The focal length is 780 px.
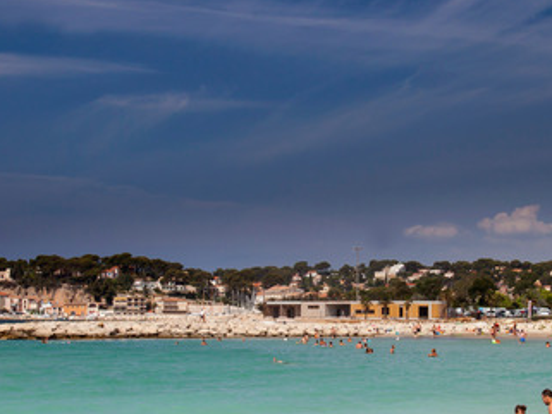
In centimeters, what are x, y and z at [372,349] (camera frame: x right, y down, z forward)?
(725, 1077, 5778)

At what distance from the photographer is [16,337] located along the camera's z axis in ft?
253

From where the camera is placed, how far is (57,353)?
55.4 meters

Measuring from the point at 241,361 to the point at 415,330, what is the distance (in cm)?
3579

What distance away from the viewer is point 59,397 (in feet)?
81.1

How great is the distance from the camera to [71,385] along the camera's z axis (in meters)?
29.5

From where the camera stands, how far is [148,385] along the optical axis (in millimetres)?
29507

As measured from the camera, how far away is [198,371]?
37.2m

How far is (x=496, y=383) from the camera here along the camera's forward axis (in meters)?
28.2

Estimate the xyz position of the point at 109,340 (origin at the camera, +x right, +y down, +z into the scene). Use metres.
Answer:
(-16.26, 13.21, 76.23)

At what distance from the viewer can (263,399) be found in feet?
77.9

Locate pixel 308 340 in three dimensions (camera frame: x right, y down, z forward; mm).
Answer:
(2984, 12228, 70034)

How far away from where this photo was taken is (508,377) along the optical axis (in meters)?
31.5
